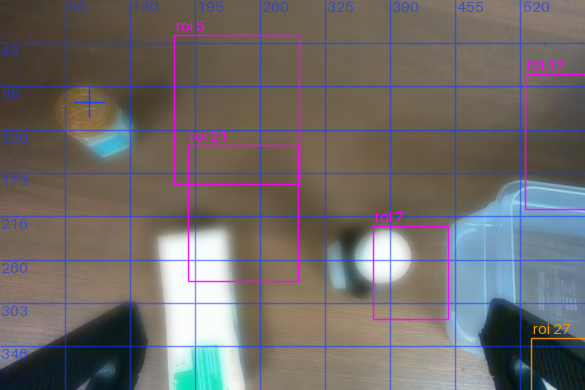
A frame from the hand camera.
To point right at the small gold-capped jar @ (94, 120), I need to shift 17 cm left and 1 cm up.
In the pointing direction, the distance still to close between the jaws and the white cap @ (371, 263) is 9 cm.
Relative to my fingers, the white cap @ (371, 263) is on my right.
